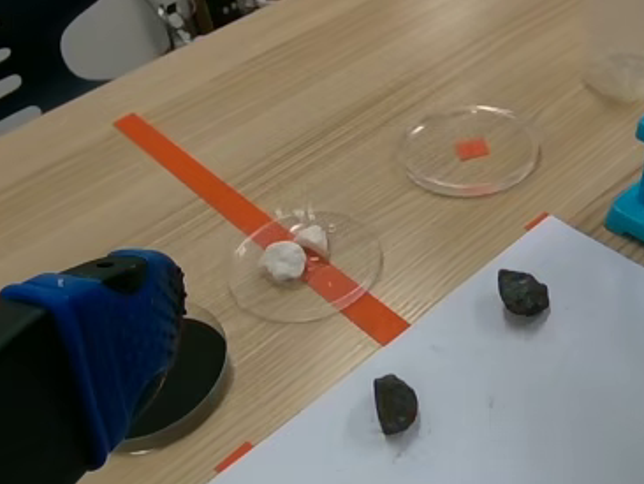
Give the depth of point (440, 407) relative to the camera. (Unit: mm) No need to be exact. 320mm
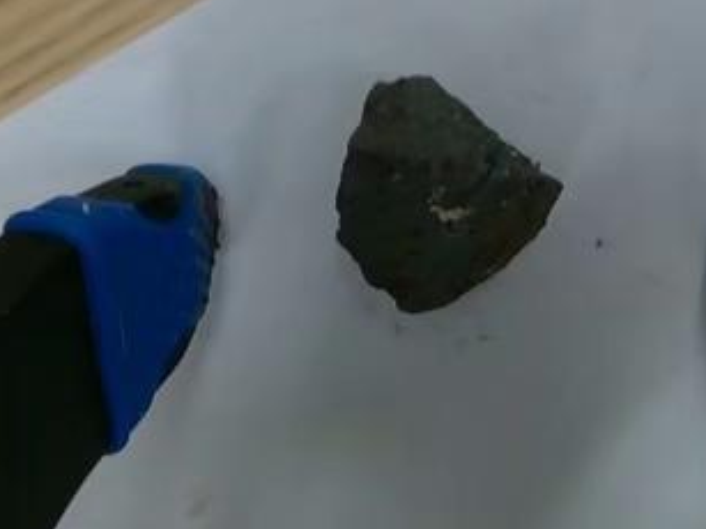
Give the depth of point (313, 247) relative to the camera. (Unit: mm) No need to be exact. 120mm
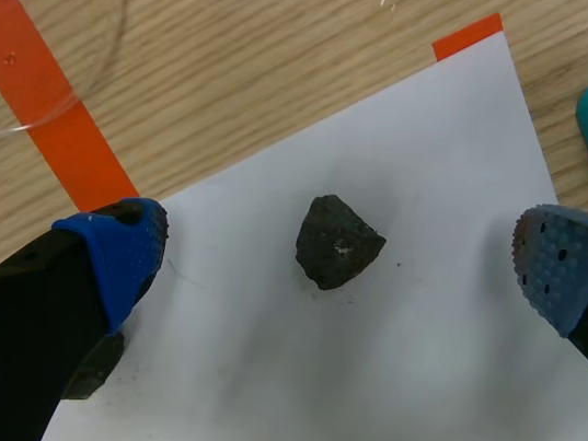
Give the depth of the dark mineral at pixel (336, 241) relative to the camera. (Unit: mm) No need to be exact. 117mm
